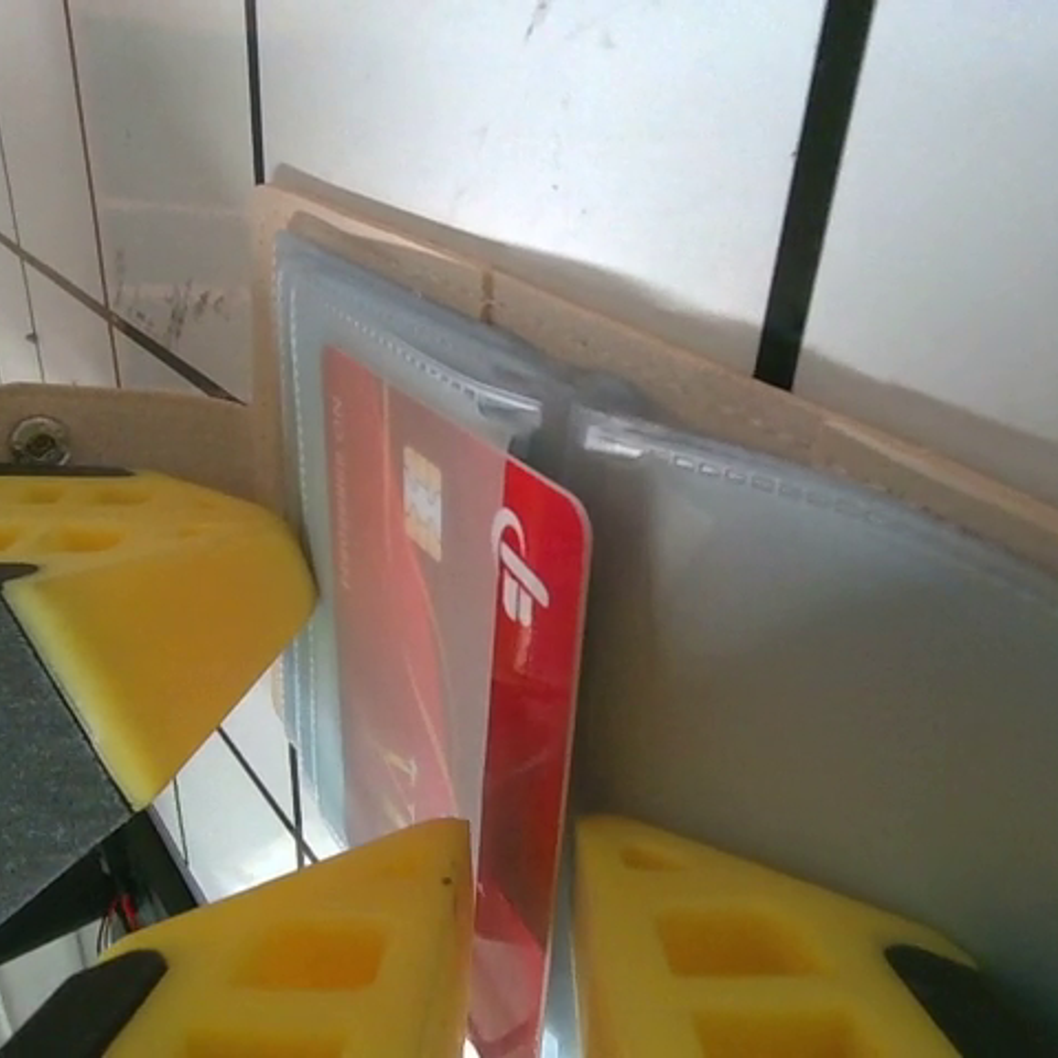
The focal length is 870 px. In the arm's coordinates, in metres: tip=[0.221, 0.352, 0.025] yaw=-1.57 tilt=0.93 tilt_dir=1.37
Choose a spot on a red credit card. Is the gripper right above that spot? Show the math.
Red credit card: pixel (541, 640)
Where the gripper would land: (525, 858)
Offset right in the picture ~ 0.006 m
Offset up in the picture ~ 0.028 m
Picture right, in the arm's axes = (cos(yaw), sin(yaw)) = (cos(-1.57), sin(-1.57)) = (0.001, -1.000)
Picture up, in the arm's axes = (-sin(yaw), cos(yaw)) = (1.000, 0.001)
Move = offset right * picture right + offset up * picture up = 0.006 * (0.001, -1.000) + 0.028 * (1.000, 0.001) = (0.028, -0.006) m
Target = tip + move = (0.221, 0.352) + (0.028, -0.006) = (0.249, 0.346) m
Length of the move = sqrt(0.028**2 + (-0.006)**2) = 0.029 m
Lined up (within 0.02 m)? 0.029 >= 0.02, so no
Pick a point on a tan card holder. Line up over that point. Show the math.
Tan card holder: pixel (378, 239)
Where the gripper would land: (525, 858)
Offset right in the picture ~ -0.042 m
Offset up in the picture ~ 0.065 m
Picture right, in the arm's axes = (cos(yaw), sin(yaw)) = (cos(-1.57), sin(-1.57)) = (0.001, -1.000)
Picture up, in the arm's axes = (-sin(yaw), cos(yaw)) = (1.000, 0.001)
Move = offset right * picture right + offset up * picture up = -0.042 * (0.001, -1.000) + 0.065 * (1.000, 0.001) = (0.065, 0.042) m
Target = tip + move = (0.221, 0.352) + (0.065, 0.042) = (0.286, 0.394) m
Length of the move = sqrt(0.065**2 + 0.042**2) = 0.077 m
Lined up already (within 0.02 m)? 0.077 >= 0.02, so no
